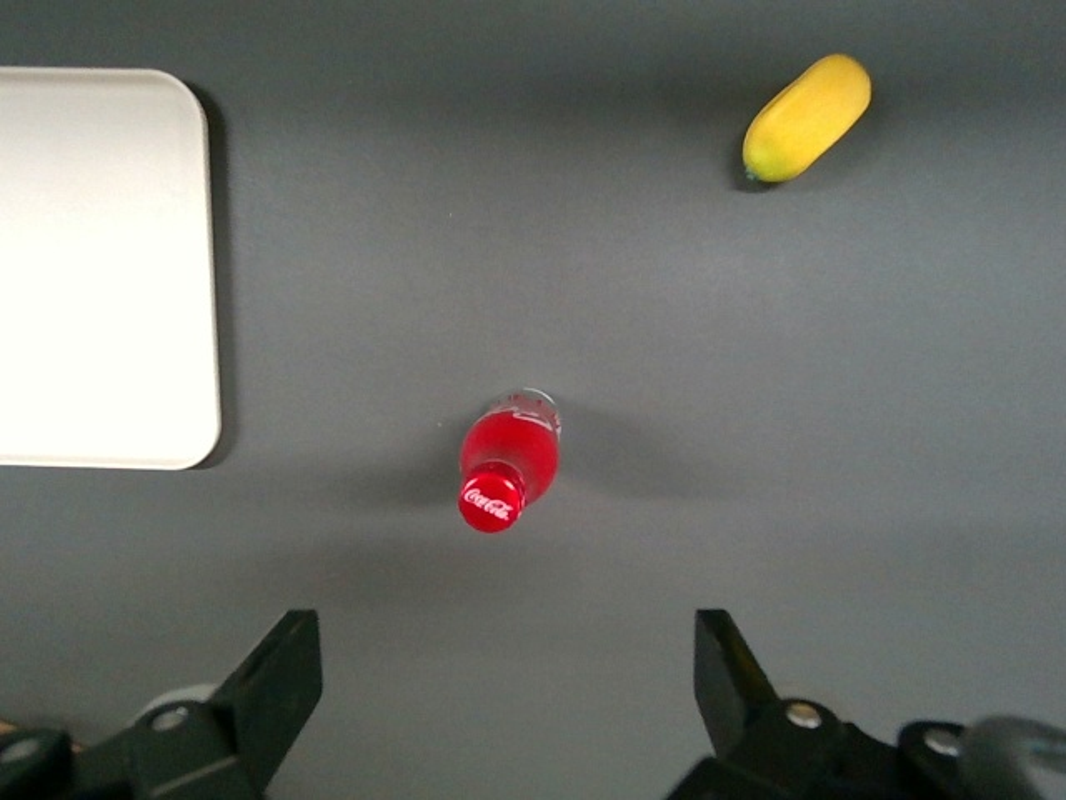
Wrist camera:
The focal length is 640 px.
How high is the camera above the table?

The camera is at 443 millimetres.

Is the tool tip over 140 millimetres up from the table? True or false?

True

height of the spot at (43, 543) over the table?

Its height is 0 millimetres.

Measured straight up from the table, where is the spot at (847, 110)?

It's 46 millimetres up.

